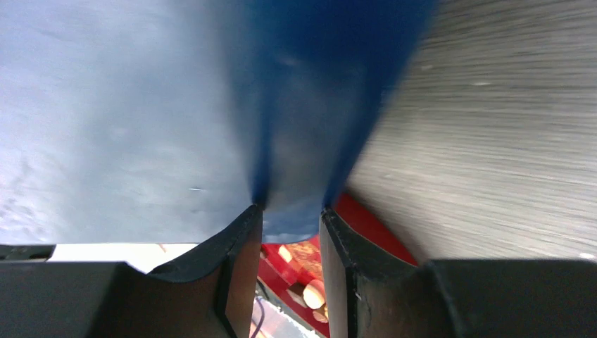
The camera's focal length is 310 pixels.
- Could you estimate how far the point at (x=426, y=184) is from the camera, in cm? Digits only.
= 16.6
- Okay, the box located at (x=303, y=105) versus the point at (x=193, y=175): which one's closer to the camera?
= box located at (x=303, y=105)
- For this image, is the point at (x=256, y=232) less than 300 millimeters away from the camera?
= yes
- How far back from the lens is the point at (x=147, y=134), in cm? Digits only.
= 11.6
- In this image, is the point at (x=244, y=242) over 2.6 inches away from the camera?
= yes
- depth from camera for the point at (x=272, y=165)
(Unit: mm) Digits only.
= 131
